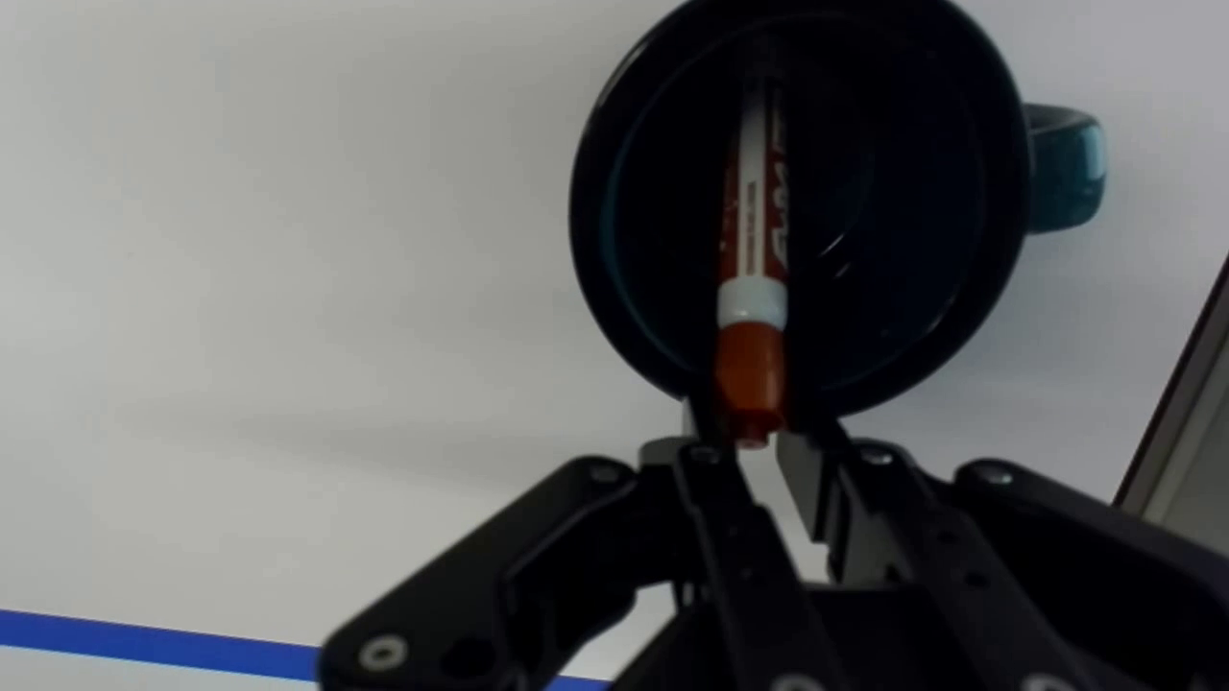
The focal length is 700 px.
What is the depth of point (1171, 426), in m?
0.263
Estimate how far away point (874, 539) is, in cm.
10.8
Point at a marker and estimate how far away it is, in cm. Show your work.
Position in the image: (753, 303)
Endpoints: (720, 246), (785, 247)
Span in the image = sqrt((785 - 720)^2 + (247 - 246)^2) = 65 px
Physical span: about 1.6 cm
Depth = focal length * physical span / span in the image = 700 * 1.6 / 65 = 17.2 cm
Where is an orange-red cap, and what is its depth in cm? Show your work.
Position in the image: (749, 342)
Endpoints: (750, 322), (750, 447)
Span in the image = 447 - 322 = 125 px
Physical span: about 2.9 cm
Depth = focal length * physical span / span in the image = 700 * 2.9 / 125 = 16.2 cm
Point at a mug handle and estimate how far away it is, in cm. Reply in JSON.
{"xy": [1064, 131], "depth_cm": 16.3}
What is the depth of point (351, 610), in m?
0.332
